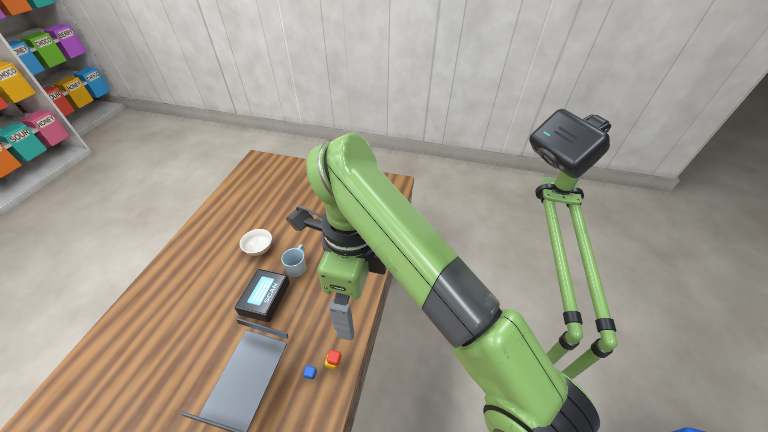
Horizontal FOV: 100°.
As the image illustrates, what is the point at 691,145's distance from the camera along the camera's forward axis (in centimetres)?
227.5

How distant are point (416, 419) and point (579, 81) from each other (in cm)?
224.6

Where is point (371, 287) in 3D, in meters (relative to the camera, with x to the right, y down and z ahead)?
(-0.042, 0.239, 1.091)

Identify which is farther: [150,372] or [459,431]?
[459,431]

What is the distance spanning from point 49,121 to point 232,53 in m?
1.47

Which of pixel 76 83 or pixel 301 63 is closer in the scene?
pixel 301 63

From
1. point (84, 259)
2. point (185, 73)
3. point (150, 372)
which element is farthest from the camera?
point (185, 73)

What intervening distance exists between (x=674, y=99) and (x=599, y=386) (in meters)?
1.85

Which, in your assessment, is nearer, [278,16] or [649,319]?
[649,319]

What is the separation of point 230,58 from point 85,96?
4.994 feet

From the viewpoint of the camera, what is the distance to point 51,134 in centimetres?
252.6

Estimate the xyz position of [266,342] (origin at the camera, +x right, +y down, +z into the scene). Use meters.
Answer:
(-0.314, 0.338, 0.873)

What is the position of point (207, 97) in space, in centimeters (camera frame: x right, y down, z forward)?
(-161.6, -108.5, 299.1)

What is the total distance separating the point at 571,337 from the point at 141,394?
40.70 inches

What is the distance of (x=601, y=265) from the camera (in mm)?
2061

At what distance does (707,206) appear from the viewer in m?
2.44

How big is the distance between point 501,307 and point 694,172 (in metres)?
2.28

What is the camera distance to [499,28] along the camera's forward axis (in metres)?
2.05

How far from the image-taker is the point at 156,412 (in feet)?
2.74

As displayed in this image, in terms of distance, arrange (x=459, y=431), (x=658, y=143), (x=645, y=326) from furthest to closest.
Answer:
1. (x=658, y=143)
2. (x=645, y=326)
3. (x=459, y=431)

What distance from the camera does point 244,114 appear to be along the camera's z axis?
302.8 cm

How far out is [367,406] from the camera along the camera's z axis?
1.50 meters

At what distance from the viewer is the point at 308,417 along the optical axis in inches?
32.70
